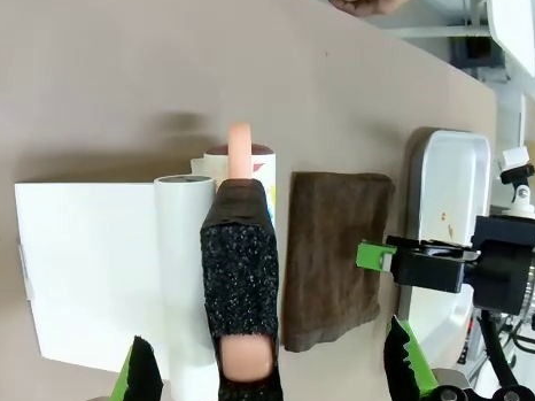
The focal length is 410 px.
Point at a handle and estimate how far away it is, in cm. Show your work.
Location: (242, 282)
Opposite edges: (205, 294), (278, 288)
Size in pixels = √((278 − 205)² + (294 − 288)²) = 73 px
Physical size ≈ 2.0 cm
Depth = focal length × physical size / size in pixels = 410 × 2.0 / 73 = 11.2 cm
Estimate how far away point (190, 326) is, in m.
0.176
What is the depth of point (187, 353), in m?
0.180
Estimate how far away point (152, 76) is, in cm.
23.7
